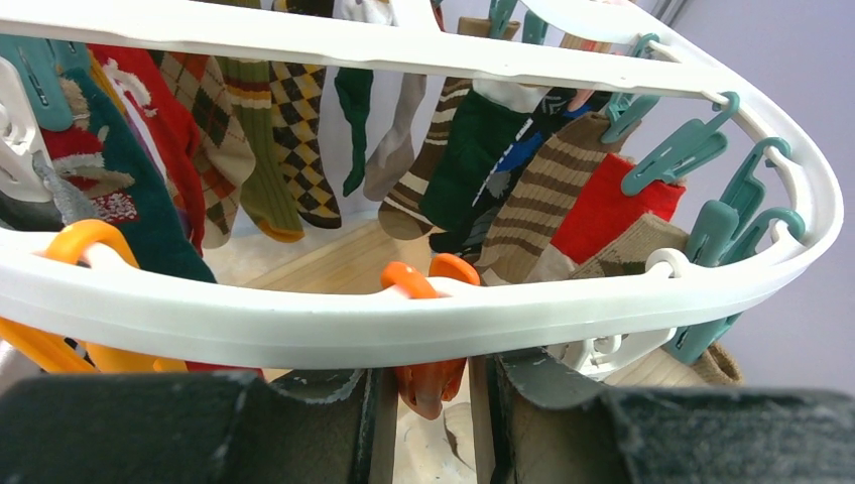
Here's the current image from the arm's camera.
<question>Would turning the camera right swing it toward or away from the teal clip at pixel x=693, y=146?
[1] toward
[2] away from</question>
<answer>[1] toward</answer>
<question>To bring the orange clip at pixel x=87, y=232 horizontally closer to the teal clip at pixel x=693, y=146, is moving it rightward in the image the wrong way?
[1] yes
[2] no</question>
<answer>[2] no</answer>
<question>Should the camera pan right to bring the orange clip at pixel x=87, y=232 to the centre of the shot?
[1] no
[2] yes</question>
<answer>[1] no</answer>
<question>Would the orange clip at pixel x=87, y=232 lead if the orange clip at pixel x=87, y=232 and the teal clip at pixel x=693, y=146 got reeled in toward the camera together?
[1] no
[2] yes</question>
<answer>[2] yes</answer>
